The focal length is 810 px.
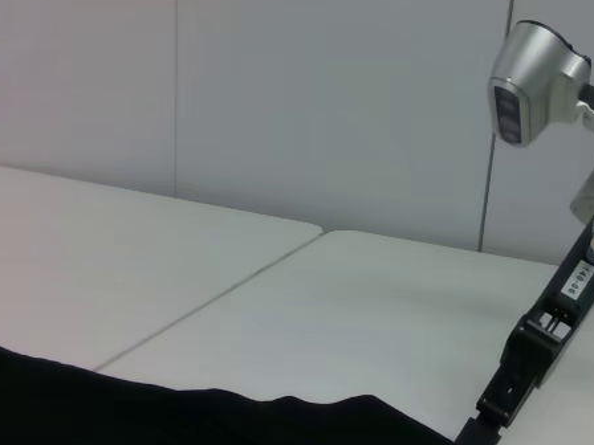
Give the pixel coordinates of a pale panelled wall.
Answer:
(232, 66)

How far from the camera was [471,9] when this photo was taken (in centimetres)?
82.5

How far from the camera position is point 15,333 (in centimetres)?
59.7

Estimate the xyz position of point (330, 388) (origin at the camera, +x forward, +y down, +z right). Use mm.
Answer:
(539, 112, 23)

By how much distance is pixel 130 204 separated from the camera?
95.8 cm

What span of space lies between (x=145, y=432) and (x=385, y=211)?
1.692ft

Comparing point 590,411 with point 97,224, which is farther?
point 97,224

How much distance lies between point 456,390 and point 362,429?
0.111 m

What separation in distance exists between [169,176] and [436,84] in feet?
1.166

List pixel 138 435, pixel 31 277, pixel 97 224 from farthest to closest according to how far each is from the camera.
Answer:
pixel 97 224 > pixel 31 277 > pixel 138 435

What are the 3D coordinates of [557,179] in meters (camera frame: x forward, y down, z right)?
(0.835, -0.045, 0.270)

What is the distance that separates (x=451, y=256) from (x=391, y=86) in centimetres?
19.6

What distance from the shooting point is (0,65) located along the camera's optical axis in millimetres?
1052

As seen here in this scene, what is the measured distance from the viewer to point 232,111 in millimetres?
955

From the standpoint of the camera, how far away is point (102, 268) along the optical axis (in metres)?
0.745

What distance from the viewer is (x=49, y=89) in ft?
3.403

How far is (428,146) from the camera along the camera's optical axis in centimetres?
87.8

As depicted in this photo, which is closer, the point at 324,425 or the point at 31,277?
the point at 324,425
